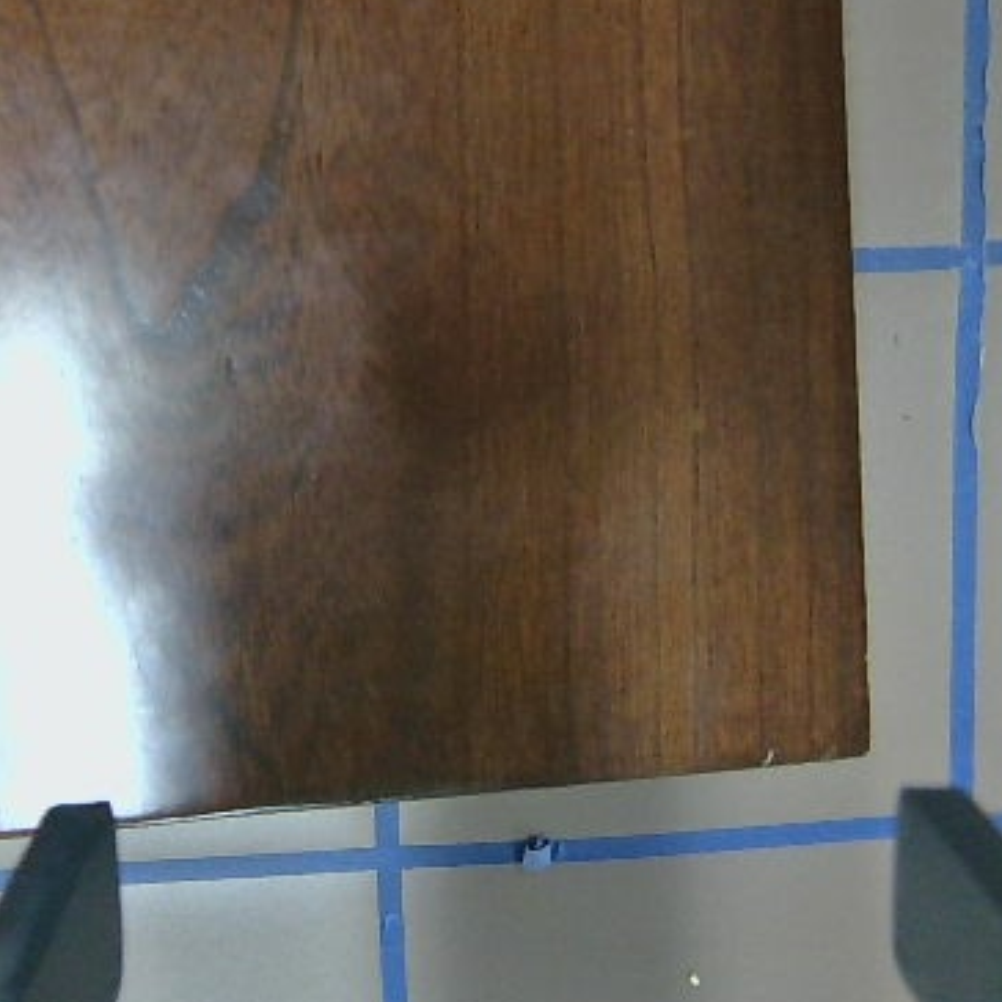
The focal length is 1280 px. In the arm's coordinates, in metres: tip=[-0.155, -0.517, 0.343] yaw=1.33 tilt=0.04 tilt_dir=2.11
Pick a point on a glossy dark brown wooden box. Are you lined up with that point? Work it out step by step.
Glossy dark brown wooden box: at (265, 139)
Spot straight below the gripper: (437, 559)
Error right in the picture: about -0.036 m
Error up in the picture: about 0.098 m
Picture right, in the arm's axes = (cos(yaw), sin(yaw)) = (cos(1.33), sin(1.33)) = (0.238, 0.971)
Picture up, in the arm's axes = (-sin(yaw), cos(yaw)) = (-0.971, 0.238)
Move = error right * picture right + error up * picture up = -0.036 * (0.238, 0.971) + 0.098 * (-0.971, 0.238) = (-0.104, -0.012) m
Target = tip + move = (-0.155, -0.517) + (-0.104, -0.012) = (-0.259, -0.529) m
Distance to move = sqrt((-0.104)^2 + (-0.012)^2) = 0.105 m
Lined up (within 0.02 m)? 0.105 >= 0.02, so no
